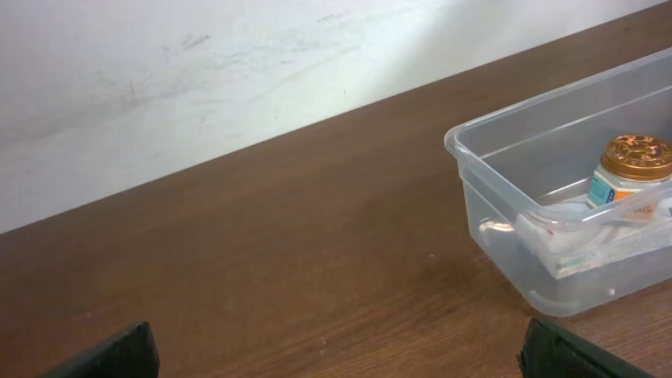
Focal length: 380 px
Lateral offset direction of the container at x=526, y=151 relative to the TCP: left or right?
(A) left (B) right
(B)
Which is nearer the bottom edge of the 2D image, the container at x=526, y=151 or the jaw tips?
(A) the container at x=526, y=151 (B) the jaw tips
(B)
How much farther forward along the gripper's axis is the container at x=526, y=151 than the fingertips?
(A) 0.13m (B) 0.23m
(B)
